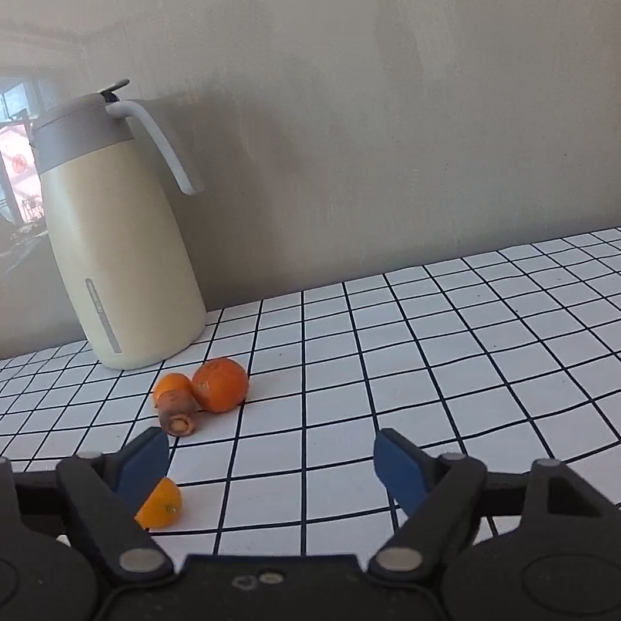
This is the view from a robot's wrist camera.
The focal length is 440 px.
Planning a pinch grasp: is the bright orange seen at (219, 384) narrower than the 3 inches finger gap? yes
For this image, determine the depth of the bright orange seen at (219, 384). [inches] Number only. 12.4
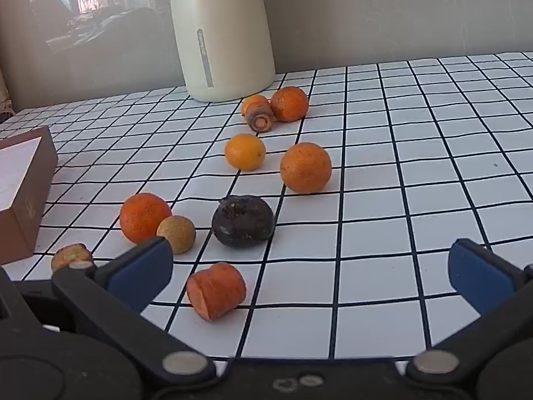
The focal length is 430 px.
Planning a pinch grasp: is the dark round fruit seen at (244, 220) narrower than the 3.7 inches finger gap? yes
For this image, determine the depth of the dark round fruit seen at (244, 220). [inches] Number only. 10.8
